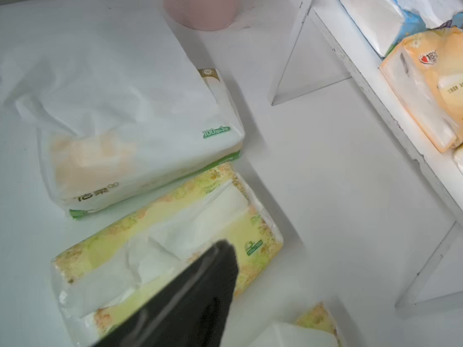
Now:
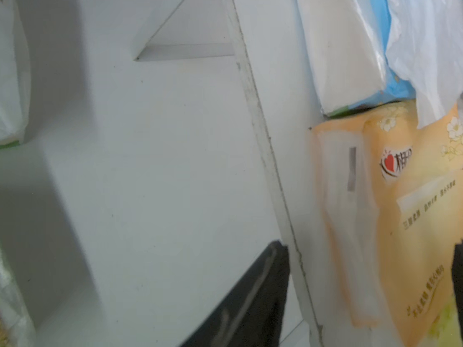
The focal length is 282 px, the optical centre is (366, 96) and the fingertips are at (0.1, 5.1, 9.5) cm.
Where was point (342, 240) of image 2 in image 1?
[414, 105]
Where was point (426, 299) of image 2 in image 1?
out of view
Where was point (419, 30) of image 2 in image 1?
out of view
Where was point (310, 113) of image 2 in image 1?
[375, 60]
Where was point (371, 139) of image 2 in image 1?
[409, 49]
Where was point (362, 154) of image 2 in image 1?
[406, 54]
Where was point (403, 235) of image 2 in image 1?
[449, 95]
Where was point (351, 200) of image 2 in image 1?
[410, 78]
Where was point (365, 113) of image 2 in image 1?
[401, 41]
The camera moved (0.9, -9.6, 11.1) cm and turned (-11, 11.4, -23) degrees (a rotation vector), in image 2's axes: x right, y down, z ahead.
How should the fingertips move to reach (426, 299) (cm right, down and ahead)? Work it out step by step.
In image 1: out of view, so can't triangulate
Depth ≈ 13.8 cm
Right of the camera ≈ 2.9 cm
Down from the camera ≈ 9.3 cm
From the fingertips = (right, down, depth) − fingertips = (2.9, 9.3, 13.8) − (0.1, 5.1, 9.5) = (2.8, 4.2, 4.3) cm
If I closed now, would that point be between the fingertips? no
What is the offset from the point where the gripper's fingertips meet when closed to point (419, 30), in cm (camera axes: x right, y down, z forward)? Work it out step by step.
In image 1: out of view, so can't triangulate
Depth ≈ 14.2 cm
Right of the camera ≈ 2.7 cm
Down from the camera ≈ -3.1 cm
From the fingertips = (right, down, depth) − fingertips = (2.7, -3.1, 14.2) − (0.1, 5.1, 9.5) = (2.6, -8.2, 4.7) cm
If I closed now, would that point be between the fingertips? no
